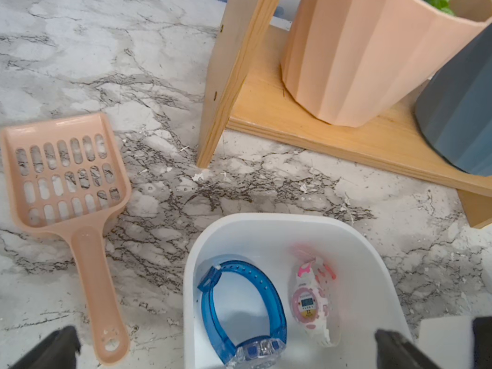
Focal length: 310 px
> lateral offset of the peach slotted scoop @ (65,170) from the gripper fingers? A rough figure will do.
left: 14 centimetres
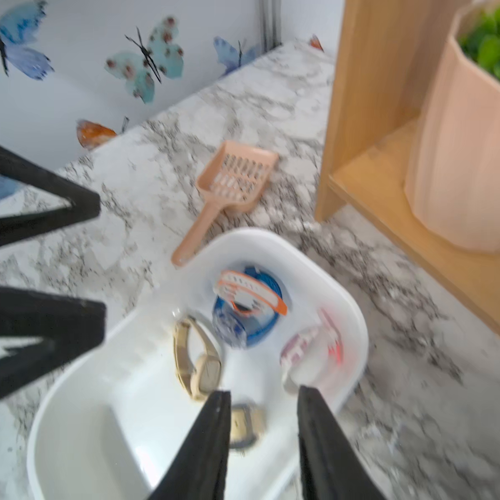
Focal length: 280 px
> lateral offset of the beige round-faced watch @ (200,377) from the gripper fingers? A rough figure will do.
left: 5 centimetres
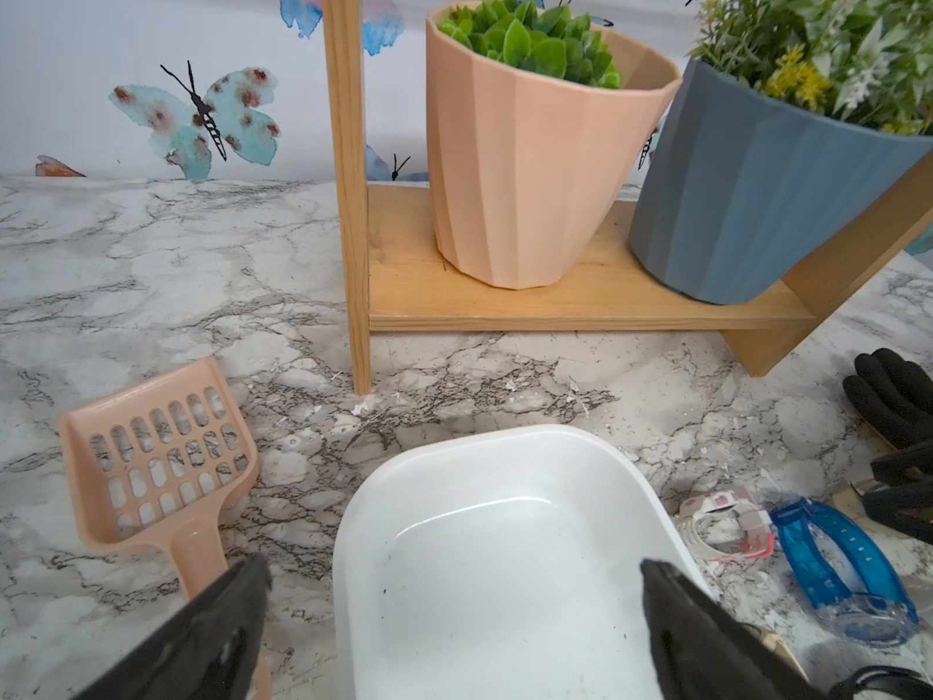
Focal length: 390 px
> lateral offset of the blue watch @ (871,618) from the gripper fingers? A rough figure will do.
right: 23 centimetres
